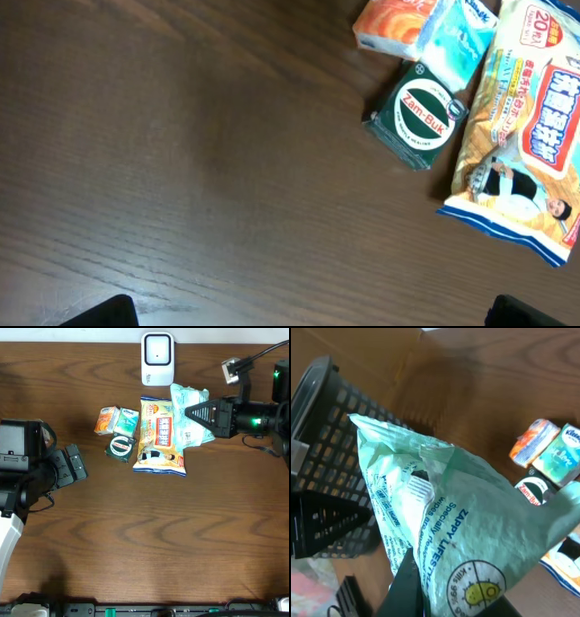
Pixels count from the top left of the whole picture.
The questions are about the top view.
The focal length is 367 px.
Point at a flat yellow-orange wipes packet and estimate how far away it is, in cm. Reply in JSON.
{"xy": [537, 109], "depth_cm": 30.1}
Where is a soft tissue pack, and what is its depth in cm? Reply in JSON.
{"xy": [455, 34], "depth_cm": 28.7}
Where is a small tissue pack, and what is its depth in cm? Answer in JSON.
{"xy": [397, 16], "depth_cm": 26.1}
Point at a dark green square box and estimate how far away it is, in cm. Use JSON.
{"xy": [419, 118], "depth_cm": 28.5}
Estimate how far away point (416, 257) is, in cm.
31.3
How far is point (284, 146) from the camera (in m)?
0.281
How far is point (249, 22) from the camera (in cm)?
27.4
